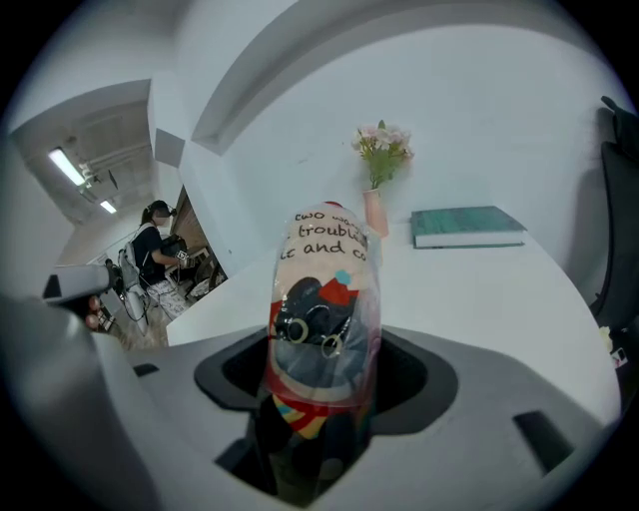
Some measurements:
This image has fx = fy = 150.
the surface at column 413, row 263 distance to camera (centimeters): 25.7
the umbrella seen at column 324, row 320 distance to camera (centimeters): 6.9
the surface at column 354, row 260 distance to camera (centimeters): 8.9
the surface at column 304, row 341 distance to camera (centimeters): 6.6
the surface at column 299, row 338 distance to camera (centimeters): 6.7
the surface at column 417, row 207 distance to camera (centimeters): 39.4
